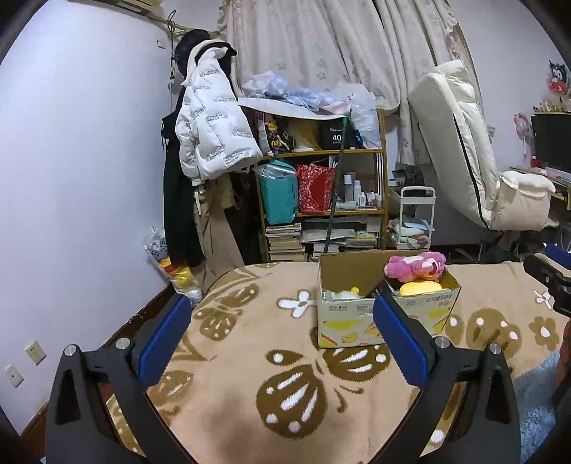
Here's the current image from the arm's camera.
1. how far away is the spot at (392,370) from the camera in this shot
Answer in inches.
Approx. 10.4 in.
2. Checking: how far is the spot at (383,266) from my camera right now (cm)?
Approx. 41.2 cm.
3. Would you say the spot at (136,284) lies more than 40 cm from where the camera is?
Yes.
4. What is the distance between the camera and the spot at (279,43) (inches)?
Approx. 41.1 in.
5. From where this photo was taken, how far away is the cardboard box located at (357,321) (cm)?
Approx. 29.7 cm.
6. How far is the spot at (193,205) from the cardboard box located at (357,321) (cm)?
Approx. 95.8 cm.
